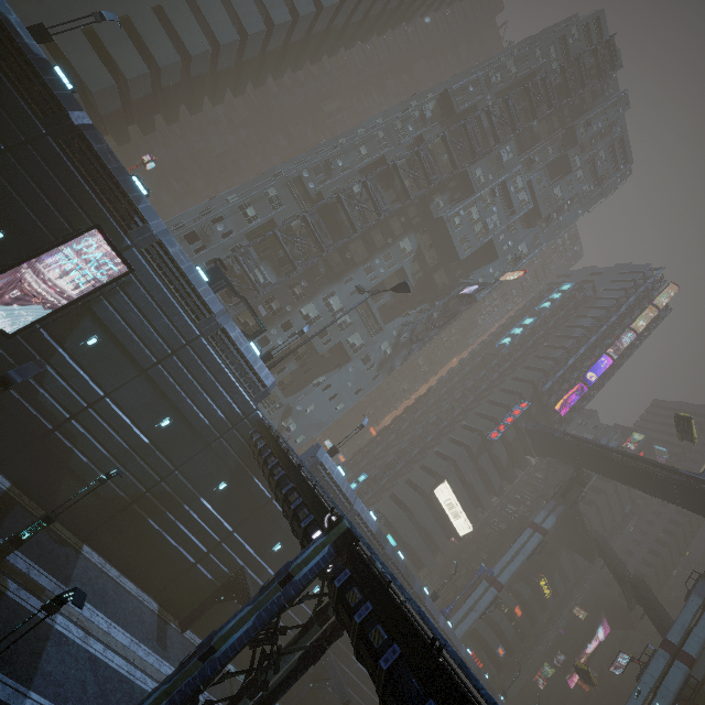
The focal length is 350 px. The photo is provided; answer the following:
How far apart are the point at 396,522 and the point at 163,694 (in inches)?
1507

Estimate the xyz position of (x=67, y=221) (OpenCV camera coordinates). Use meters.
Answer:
(-14.63, -6.71, 18.11)

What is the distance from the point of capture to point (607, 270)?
70.0 m

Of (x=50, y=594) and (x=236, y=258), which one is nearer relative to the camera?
(x=50, y=594)

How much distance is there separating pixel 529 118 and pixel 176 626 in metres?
68.6

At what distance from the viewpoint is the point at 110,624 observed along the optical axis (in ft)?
58.6

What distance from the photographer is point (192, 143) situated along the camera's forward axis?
5772 centimetres

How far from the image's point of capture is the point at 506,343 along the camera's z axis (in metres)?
61.8

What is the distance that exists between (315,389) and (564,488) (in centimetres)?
3722

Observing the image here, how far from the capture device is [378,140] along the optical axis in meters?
40.5

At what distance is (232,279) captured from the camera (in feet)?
108

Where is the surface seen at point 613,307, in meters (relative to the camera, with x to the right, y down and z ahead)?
(44.97, -7.70, 60.84)

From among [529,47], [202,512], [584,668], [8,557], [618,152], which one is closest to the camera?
[8,557]

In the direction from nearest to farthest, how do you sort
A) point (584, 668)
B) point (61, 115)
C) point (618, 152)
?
point (61, 115) < point (584, 668) < point (618, 152)

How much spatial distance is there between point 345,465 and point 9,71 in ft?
171

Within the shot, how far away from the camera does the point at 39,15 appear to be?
26.7 m

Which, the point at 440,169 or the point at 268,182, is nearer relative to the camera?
the point at 268,182

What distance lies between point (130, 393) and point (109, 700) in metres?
13.7

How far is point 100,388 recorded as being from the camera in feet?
65.1

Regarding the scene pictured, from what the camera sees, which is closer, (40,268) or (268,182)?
(40,268)

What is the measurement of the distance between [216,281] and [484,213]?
35.7 meters

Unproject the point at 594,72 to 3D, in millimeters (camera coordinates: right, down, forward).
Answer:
(36376, -42176, 53031)

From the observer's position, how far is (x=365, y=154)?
40.0m
